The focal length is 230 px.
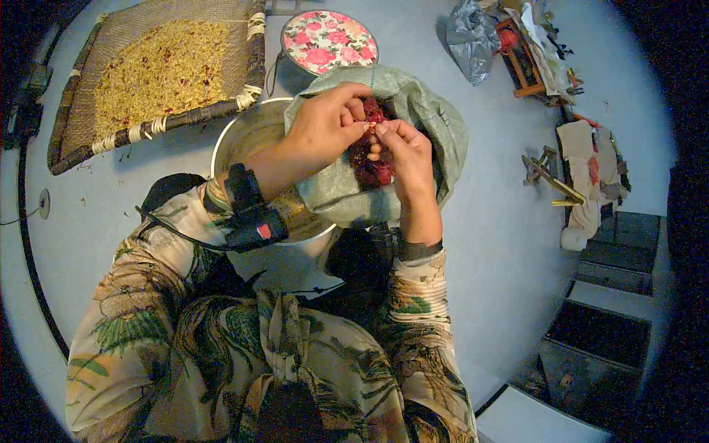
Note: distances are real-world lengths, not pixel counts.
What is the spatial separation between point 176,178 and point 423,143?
37.9 centimetres

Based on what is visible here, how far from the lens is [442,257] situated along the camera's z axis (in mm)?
304

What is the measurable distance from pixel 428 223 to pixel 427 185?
0.052m

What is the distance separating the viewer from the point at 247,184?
0.233 m

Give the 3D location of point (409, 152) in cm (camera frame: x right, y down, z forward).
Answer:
(8.9, -8.5, 27.3)

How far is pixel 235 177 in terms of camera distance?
9.04 inches

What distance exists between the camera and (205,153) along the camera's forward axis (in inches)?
14.12

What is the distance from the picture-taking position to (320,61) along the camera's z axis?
485 millimetres

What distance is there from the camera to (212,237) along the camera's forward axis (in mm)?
223

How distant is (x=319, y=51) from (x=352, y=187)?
1.279ft

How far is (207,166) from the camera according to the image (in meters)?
0.362

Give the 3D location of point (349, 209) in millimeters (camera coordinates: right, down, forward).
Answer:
(18, -18, 408)

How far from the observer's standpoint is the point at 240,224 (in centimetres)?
23.3

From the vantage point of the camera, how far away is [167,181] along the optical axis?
288 mm

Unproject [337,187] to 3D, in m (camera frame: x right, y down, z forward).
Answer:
(-0.003, -0.062, 0.446)
